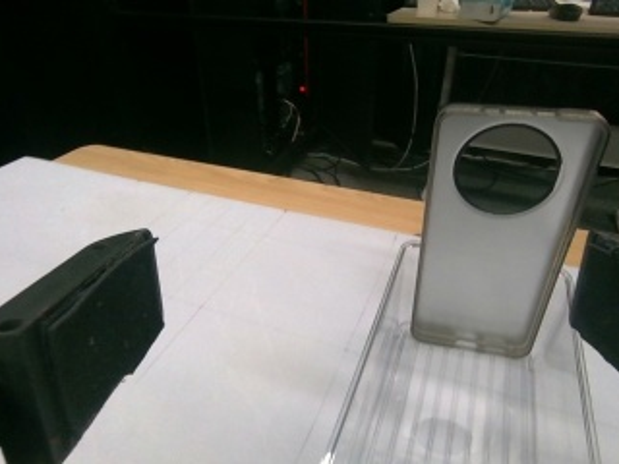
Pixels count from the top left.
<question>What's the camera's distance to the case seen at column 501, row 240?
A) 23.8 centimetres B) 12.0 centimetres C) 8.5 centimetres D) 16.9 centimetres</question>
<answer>A) 23.8 centimetres</answer>
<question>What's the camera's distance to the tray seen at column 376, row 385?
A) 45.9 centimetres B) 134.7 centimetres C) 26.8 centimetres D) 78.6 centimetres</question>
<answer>C) 26.8 centimetres</answer>
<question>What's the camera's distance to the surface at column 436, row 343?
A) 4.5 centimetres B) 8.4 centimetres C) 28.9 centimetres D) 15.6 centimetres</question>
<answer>C) 28.9 centimetres</answer>
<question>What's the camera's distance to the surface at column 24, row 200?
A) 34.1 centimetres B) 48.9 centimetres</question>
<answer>B) 48.9 centimetres</answer>
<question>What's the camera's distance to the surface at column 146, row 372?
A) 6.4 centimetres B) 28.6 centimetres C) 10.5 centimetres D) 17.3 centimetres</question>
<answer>B) 28.6 centimetres</answer>
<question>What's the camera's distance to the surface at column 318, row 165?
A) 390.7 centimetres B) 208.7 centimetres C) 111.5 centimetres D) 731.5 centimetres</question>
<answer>B) 208.7 centimetres</answer>
